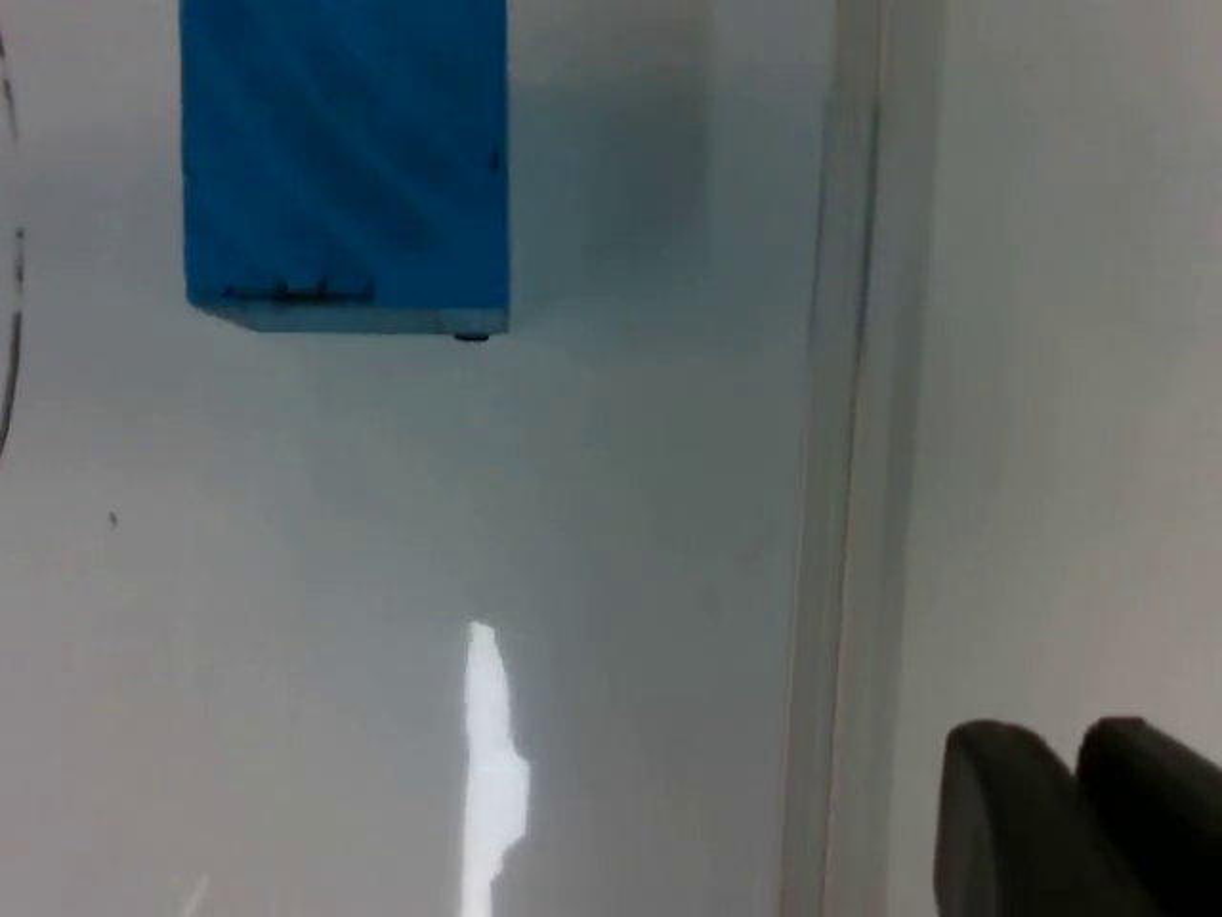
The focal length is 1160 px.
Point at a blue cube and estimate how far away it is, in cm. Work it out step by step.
Location: (348, 161)
Endpoints: (184, 170), (506, 170)
Size in pixels = 506 − 184 = 322 px
Physical size ≈ 5.0 cm
Depth = focal length × physical size / size in pixels = 1160 × 5.0 / 322 = 18.0 cm
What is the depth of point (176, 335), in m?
0.23
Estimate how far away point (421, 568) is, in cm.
23.7
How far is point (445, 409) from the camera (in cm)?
23.7
